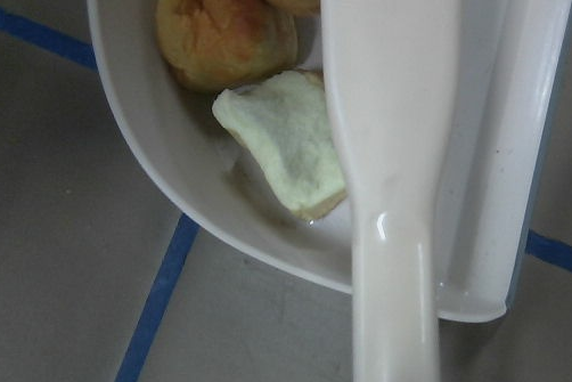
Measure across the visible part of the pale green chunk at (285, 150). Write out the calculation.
Actual size ≈ 6.0 cm
Endpoints: (263, 83), (309, 222)
Apparent size = √((309 - 263)² + (222 - 83)²) = 146 px
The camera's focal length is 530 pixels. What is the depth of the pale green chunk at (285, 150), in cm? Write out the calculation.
Depth = focal length · actual size / apparent size = 530 · 6.0 / 146 = 21.8 cm
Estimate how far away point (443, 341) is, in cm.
24.5
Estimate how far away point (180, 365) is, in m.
0.26
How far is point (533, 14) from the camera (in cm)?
22.2
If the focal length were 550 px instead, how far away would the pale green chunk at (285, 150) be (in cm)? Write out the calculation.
Depth = focal length · actual size / apparent size = 550 · 6.0 / 146 = 22.6 cm
